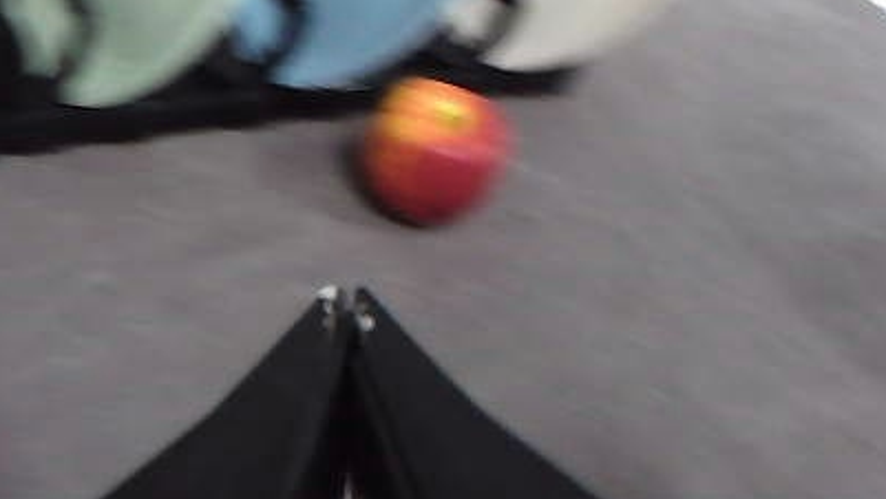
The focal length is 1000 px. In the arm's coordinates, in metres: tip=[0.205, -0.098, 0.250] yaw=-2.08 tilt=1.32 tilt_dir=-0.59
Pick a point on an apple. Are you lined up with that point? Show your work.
Apple: at (434, 151)
Where the gripper would land, going straight down: below the picture
Error right in the picture ≈ 0.101 m
Error up in the picture ≈ 0.304 m
Picture right, in the arm's axes = (cos(yaw), sin(yaw)) = (cos(-2.08), sin(-2.08)) = (-0.487, -0.873)
Picture up, in the arm's axes = (-sin(yaw), cos(yaw)) = (0.873, -0.487)
Move = error right · picture right + error up · picture up = 0.101 · (-0.487, -0.873) + 0.304 · (0.873, -0.487) = (0.216, -0.236) m
New position = tip + move = (0.205, -0.098) + (0.216, -0.236) = (0.421, -0.334) m
Distance to move = √(0.216² + (-0.236)²) = 0.320 m
Lined up (within 0.02 m)? 0.320 ≥ 0.02, so no
